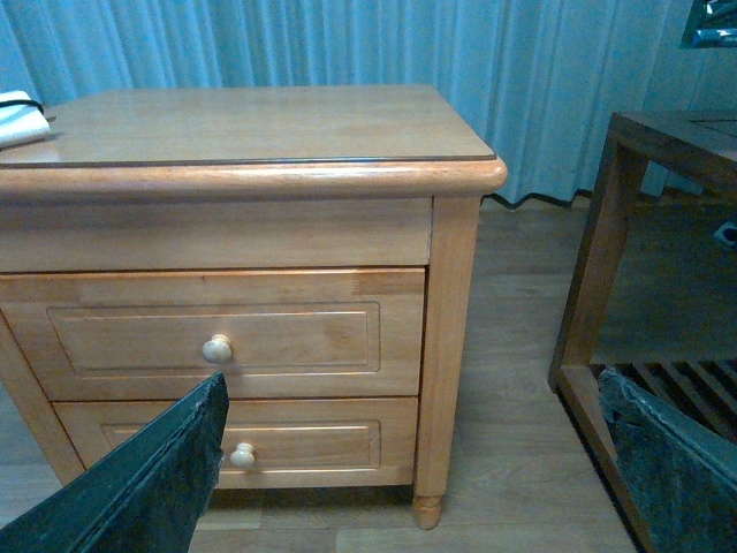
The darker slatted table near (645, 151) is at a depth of 0.533 meters.
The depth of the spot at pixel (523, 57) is 1.299 meters.
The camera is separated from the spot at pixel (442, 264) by 0.375 meters.
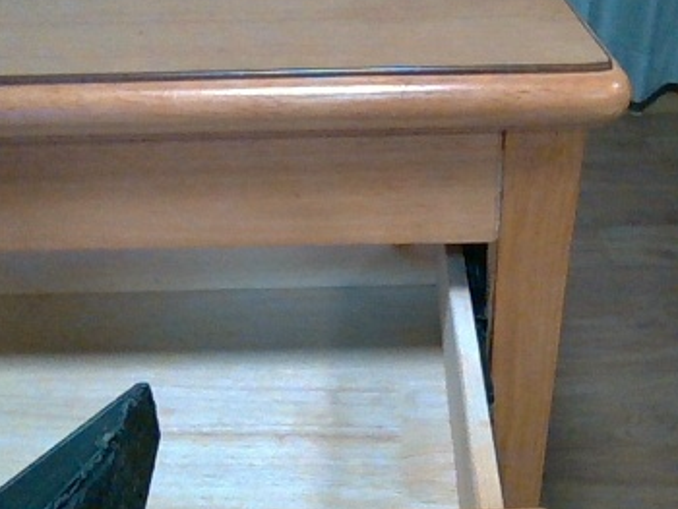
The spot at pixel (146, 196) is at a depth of 0.364 meters.
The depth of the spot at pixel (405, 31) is 0.368 meters.
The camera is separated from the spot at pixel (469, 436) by 0.317 meters.
